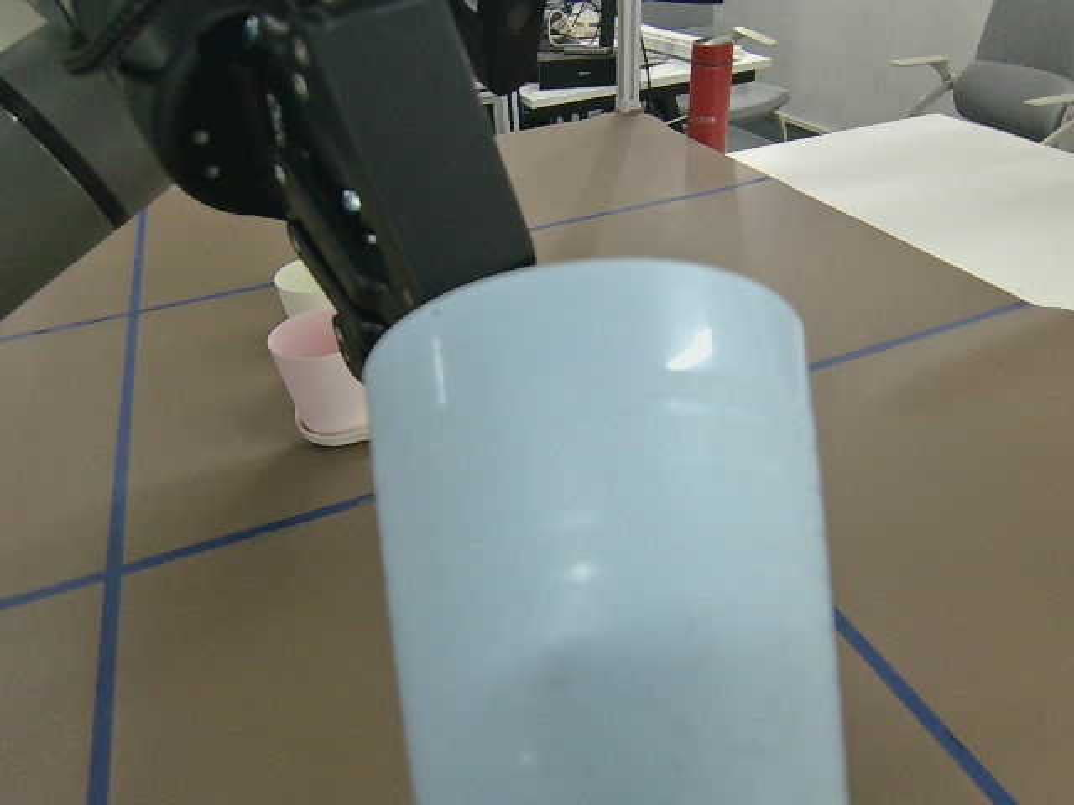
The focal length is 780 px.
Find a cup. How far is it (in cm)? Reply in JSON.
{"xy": [326, 393], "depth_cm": 58.3}
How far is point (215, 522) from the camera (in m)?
0.548
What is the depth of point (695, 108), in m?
1.241
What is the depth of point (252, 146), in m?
0.217
